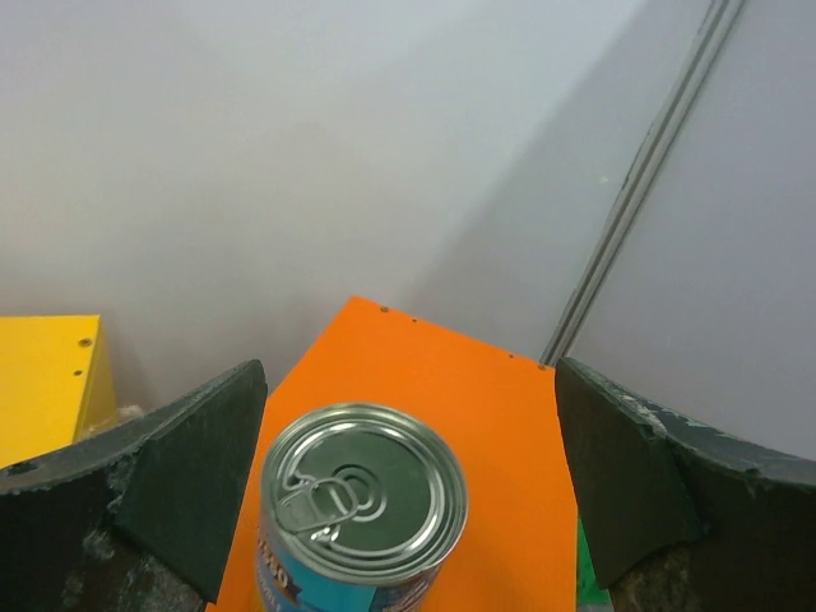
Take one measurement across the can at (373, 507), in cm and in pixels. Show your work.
True span ≈ 8.3 cm
Edges: (260, 507), (467, 507)
Apparent span = 467 - 260 = 207 px
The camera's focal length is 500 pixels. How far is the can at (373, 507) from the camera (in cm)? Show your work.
Distance = focal length · true span / apparent span = 500 · 8.3 / 207 = 20.0 cm
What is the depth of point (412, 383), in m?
0.42
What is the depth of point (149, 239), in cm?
44.4
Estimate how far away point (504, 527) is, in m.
0.33
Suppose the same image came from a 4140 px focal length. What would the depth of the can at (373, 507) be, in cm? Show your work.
Distance = focal length · true span / apparent span = 4140 · 8.3 / 207 = 166.0 cm
